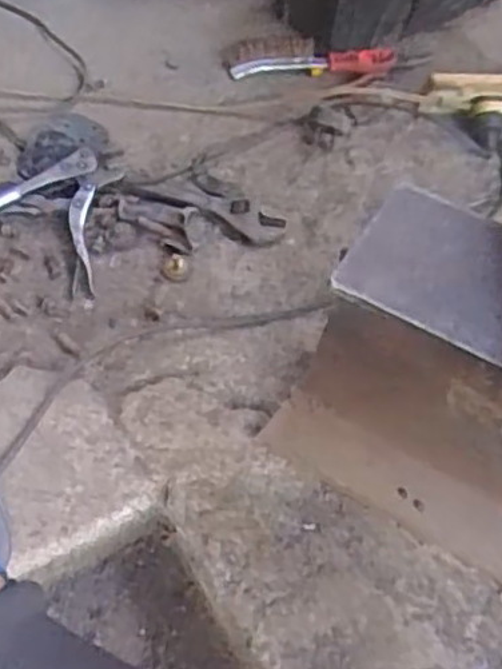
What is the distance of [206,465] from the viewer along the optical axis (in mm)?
724

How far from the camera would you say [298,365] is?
82.1 cm

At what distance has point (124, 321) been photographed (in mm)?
828

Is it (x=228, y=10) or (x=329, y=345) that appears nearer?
(x=329, y=345)

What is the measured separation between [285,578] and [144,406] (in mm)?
205

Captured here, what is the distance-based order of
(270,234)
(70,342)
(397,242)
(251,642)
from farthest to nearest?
(270,234), (70,342), (251,642), (397,242)

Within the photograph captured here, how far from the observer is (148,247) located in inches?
35.08

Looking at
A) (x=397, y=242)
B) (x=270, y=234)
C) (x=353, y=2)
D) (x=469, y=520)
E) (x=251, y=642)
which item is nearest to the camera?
(x=397, y=242)

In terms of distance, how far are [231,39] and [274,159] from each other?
27.4 cm

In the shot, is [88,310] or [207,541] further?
[88,310]

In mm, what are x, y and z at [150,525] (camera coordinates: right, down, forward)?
(-98, 185, 785)

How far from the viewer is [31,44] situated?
1085 mm

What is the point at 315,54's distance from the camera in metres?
1.140

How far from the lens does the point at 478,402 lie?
0.641 m

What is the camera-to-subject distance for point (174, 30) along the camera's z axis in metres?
1.159

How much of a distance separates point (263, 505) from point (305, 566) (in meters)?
0.063

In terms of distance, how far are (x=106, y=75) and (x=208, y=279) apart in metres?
0.383

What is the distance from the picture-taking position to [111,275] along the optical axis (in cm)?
87.4

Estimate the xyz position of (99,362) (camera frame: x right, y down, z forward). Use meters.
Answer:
(-0.151, 0.028, 0.790)

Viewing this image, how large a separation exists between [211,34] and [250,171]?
1.007 ft

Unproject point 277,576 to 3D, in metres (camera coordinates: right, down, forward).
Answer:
(0.021, 0.199, 0.672)

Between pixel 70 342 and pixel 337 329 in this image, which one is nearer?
pixel 337 329

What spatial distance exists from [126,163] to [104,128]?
0.320 ft
